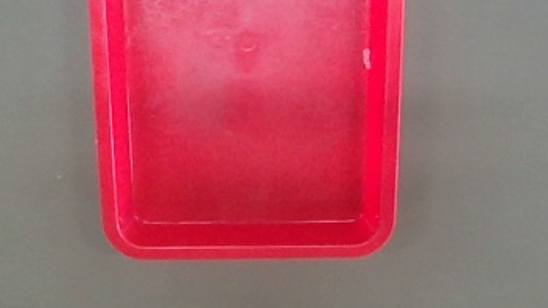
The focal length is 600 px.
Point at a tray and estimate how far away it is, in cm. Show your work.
Position in the image: (245, 66)
Opposite edges: (94, 69), (402, 65)
Apparent size = √((402 − 94)² + (69 − 65)²) = 308 px
Real size ≈ 26.6 cm
Distance from the camera = focal length × real size / apparent size = 600 × 26.6 / 308 = 51.8 cm
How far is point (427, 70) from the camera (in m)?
0.547
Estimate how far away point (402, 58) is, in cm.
54.4
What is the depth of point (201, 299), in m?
0.590
